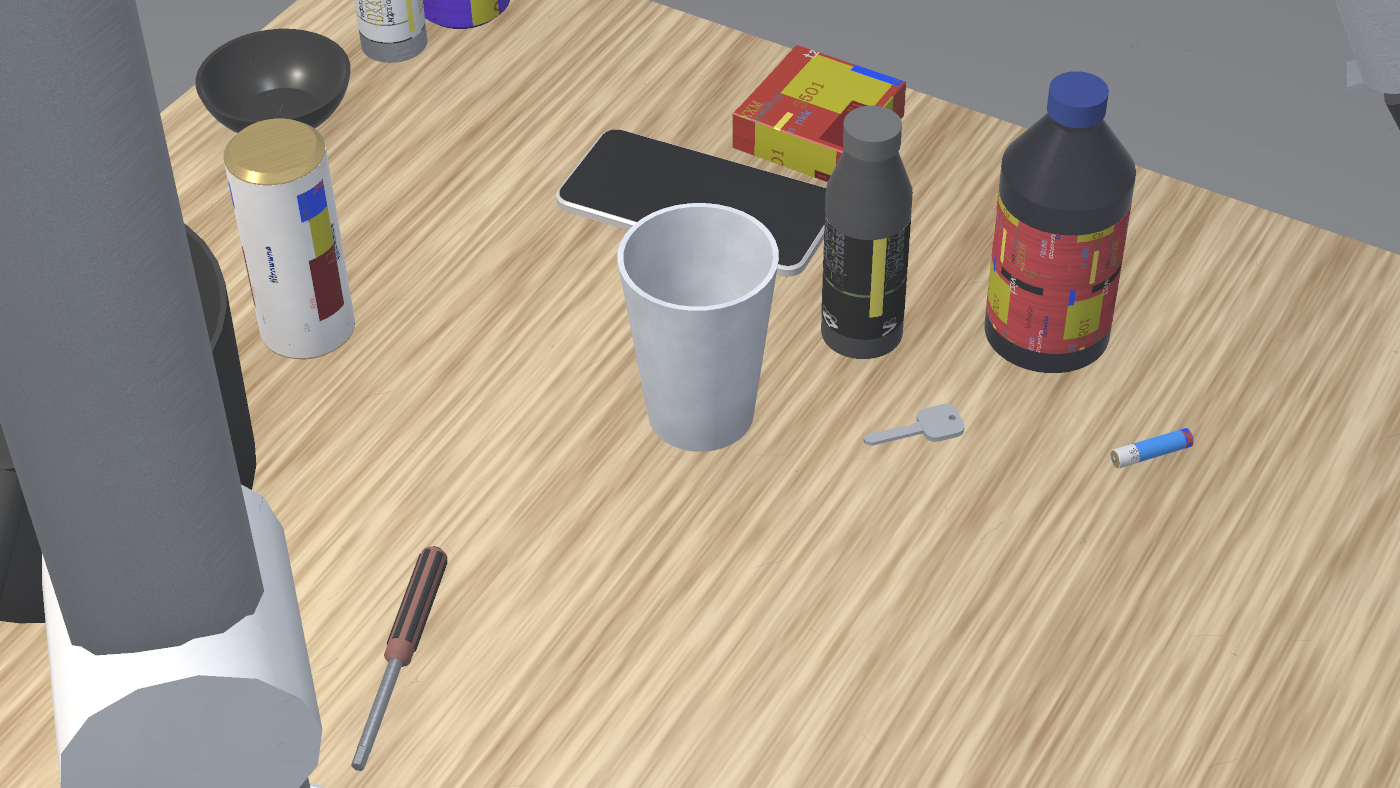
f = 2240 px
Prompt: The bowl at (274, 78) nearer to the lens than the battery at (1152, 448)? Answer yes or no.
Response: No.

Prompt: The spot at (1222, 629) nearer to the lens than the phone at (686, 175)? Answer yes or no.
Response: Yes.

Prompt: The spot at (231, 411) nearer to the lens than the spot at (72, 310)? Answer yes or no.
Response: No.

